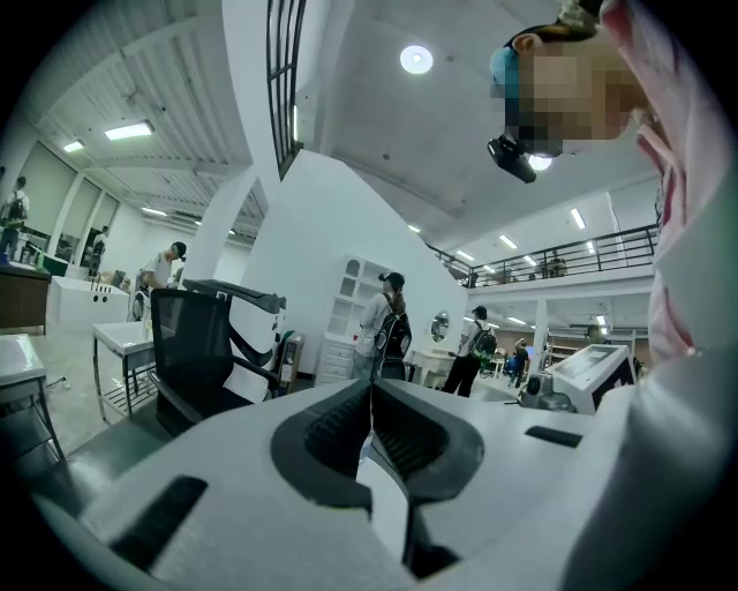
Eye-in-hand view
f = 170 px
(1) Work out how far pixel (428, 299) is from the camera's viewpoint. (in m) A rough figure will do. Return JSON.
Solution: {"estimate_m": 2.9}
(2) Is pixel (416, 255) in excess of 2 m from the lens? Return JSON.
Solution: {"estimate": true}
(3) How far does pixel (281, 202) sit from pixel (428, 299) in m? A rough figure will do. Return JSON.
Solution: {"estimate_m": 2.9}
(4) Between pixel (498, 298) and pixel (416, 136), how far is it in m? A rough figure will do. Return JSON.
Solution: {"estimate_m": 5.0}
(5) am i right that pixel (281, 202) is further from camera than pixel (416, 136)
Return JSON.
Solution: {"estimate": false}
(6) Tell me how far into the scene pixel (498, 298) sits, measured from the camera. (in m) A rough figure will do. Return JSON.
Solution: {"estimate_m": 4.3}
(7) Please tell me the depth of pixel (221, 318) as seen from the camera. (in m) A rough figure will do. Return JSON.
Solution: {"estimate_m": 0.8}
